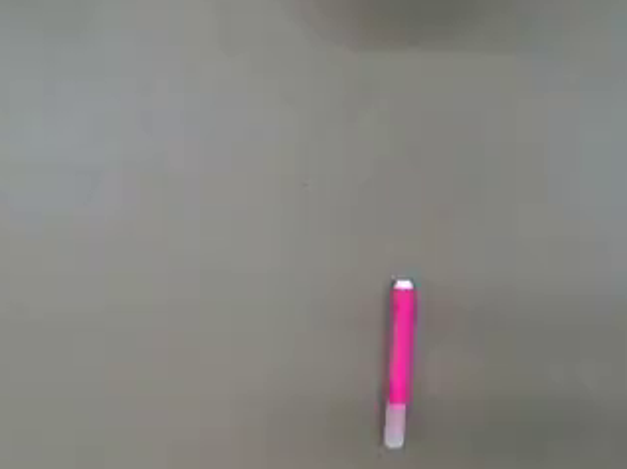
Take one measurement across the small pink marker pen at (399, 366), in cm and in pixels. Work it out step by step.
Real size ≈ 13.3 cm
Edges: (394, 448), (405, 280)
Size in the image = √((405 − 394)² + (448 − 280)²) = 168 px
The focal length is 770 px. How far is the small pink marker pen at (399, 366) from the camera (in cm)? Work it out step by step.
Distance = focal length × real size / size in the image = 770 × 13.3 / 168 = 61.0 cm
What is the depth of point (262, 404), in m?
0.619
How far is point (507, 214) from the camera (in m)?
0.595
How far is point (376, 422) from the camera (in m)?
0.617
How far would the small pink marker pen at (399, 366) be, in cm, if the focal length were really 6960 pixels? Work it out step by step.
Distance = focal length × real size / size in the image = 6960 × 13.3 / 168 = 551.0 cm
